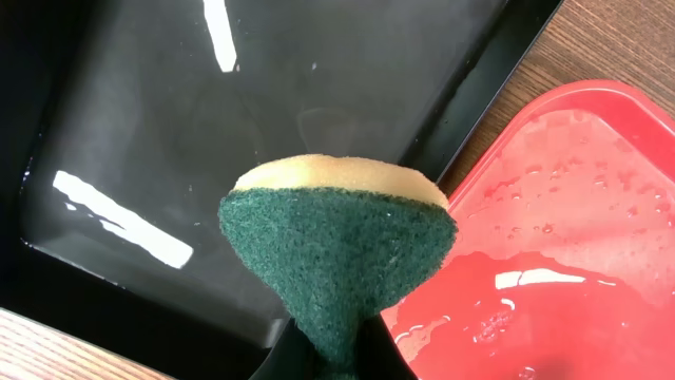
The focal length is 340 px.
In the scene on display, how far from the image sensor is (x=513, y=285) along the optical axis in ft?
0.695

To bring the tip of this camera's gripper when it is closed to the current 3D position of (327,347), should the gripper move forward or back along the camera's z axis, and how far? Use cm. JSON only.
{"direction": "back", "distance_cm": 2.1}

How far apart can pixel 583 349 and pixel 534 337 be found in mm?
38

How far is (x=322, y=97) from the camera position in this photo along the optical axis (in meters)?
0.176

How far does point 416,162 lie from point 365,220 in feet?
0.384

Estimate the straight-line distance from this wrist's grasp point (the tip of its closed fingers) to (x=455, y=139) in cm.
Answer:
9.6

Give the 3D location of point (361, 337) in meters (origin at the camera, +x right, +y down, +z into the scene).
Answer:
(0.005, 0.031, 0.072)

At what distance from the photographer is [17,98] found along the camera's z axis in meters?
0.155

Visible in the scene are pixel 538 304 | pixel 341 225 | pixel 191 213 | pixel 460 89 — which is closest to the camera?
pixel 341 225

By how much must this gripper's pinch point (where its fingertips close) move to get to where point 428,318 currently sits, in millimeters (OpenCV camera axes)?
(59, 47, 121)

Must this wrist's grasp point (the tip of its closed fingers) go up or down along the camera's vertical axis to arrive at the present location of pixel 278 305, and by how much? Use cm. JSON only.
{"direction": "down", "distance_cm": 3.7}

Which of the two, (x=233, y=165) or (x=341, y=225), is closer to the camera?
(x=341, y=225)

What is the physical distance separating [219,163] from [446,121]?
119 mm

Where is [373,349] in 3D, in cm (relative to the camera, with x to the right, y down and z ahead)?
(0.7, 3.0, 6.5)

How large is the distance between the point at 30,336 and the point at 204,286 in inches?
4.74

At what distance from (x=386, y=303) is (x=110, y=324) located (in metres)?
0.178

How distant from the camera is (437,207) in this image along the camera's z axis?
0.074m

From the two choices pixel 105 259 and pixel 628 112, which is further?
pixel 105 259

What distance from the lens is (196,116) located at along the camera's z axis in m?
0.177

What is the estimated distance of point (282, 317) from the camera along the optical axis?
21.4cm

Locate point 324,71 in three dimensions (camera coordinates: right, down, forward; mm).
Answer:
(-7, -60, 172)

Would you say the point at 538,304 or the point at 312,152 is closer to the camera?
the point at 312,152

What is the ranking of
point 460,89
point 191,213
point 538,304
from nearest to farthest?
point 460,89 < point 191,213 < point 538,304

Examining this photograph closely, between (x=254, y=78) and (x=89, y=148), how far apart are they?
0.096m

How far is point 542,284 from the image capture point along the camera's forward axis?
0.212 metres

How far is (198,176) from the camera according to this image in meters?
0.186

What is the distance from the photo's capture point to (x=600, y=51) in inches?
6.88
